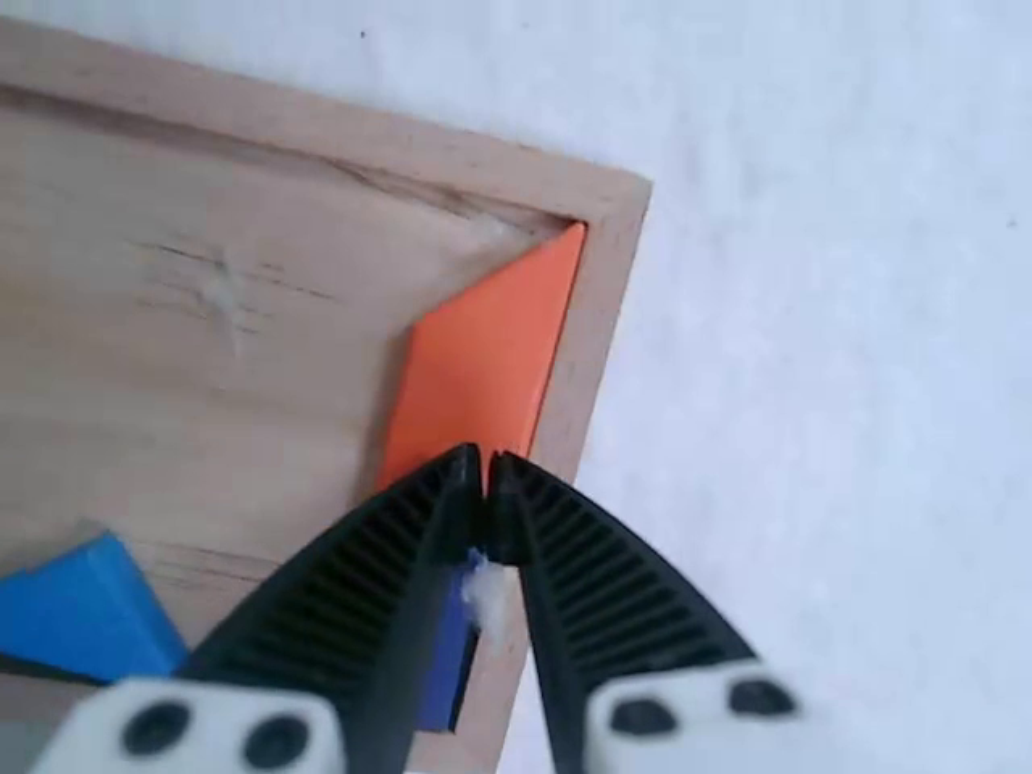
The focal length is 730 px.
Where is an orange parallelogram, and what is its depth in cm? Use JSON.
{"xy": [484, 350], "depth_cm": 12.0}
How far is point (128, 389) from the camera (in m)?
0.124
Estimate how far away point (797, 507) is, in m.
0.141
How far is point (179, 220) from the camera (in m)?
0.120
